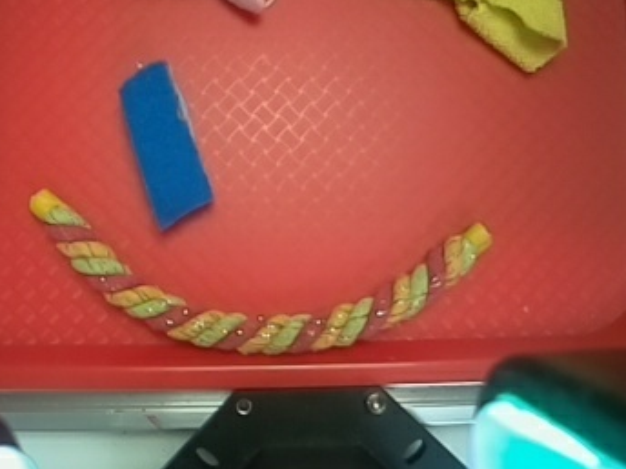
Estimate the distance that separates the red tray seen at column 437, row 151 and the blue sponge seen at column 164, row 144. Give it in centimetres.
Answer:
13.2
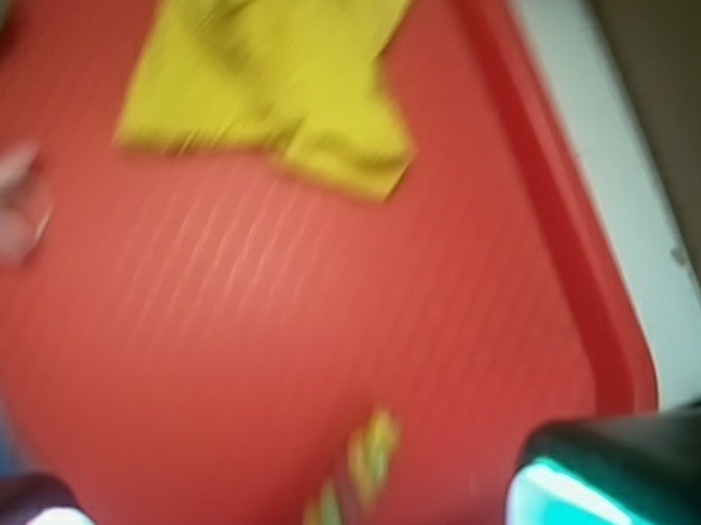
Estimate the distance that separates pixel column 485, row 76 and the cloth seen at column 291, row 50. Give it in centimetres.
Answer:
8.2
